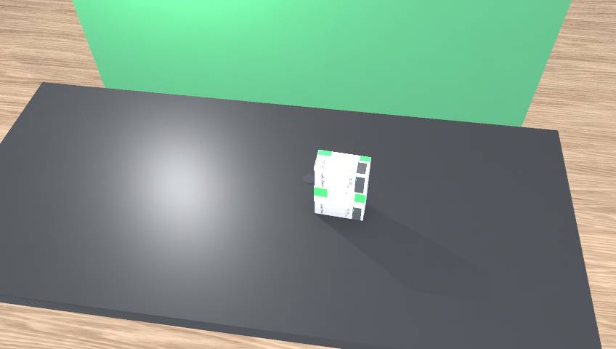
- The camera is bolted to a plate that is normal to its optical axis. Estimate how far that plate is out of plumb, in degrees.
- about 50°
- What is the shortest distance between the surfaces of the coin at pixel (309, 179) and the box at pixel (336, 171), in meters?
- about 0.033 metres
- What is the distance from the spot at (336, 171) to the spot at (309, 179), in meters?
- about 0.160 metres
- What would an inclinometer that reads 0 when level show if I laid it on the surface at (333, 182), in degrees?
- about 90°
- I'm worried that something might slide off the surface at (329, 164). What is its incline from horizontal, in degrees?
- about 0°
